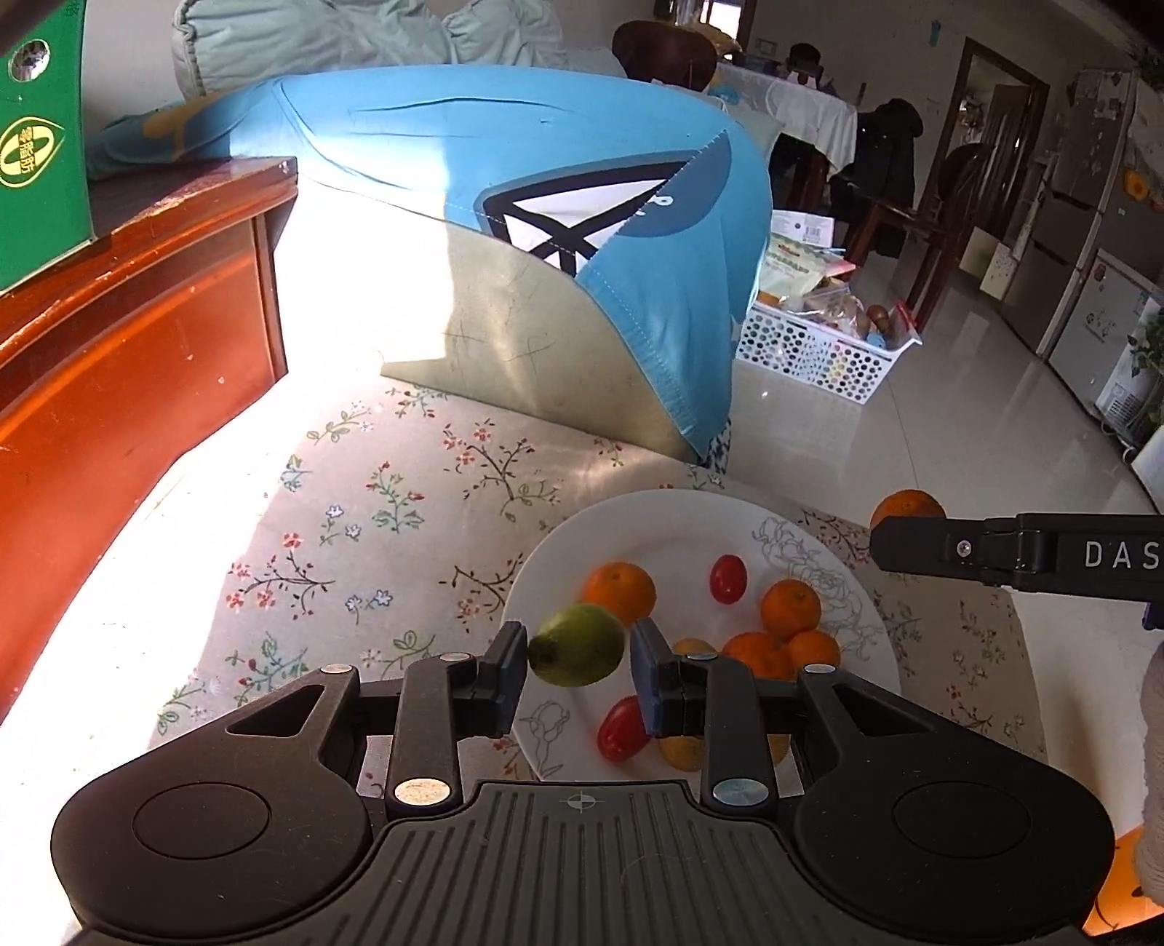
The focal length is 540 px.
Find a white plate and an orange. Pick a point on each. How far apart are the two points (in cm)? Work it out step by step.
White plate: pixel (673, 533), depth: about 29.3 cm
Orange: pixel (616, 586), depth: about 24.3 cm
Offset across the image: about 4.0 cm
Depth offset = 29.3 - 24.3 = 5.0 cm
Total distance = sqrt(offset across the image^2 + depth offset^2) = sqrt(4.0^2 + 5.0^2) = 6.4 cm
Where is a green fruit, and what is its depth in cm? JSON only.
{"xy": [575, 648], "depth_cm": 14.5}
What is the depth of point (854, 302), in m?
1.07
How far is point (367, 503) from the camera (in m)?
0.29
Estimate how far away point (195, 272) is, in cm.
24.1
